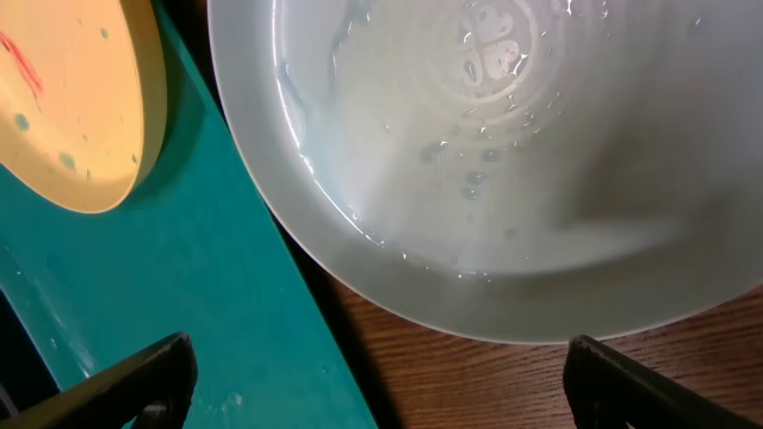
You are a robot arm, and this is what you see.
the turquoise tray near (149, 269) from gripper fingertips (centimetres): 20
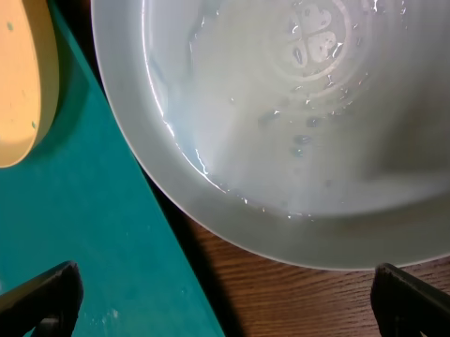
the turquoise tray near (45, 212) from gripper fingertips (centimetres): 20
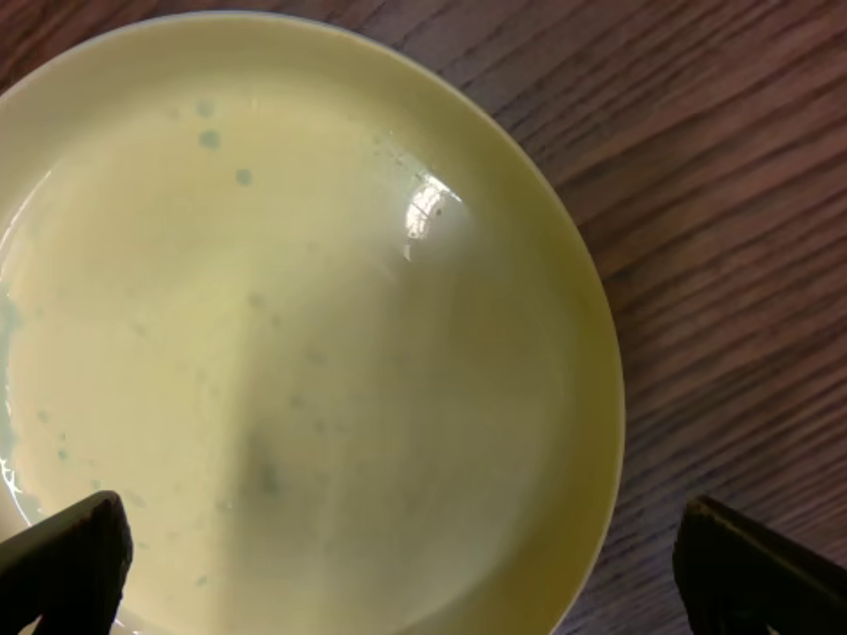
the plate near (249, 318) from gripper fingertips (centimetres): 8
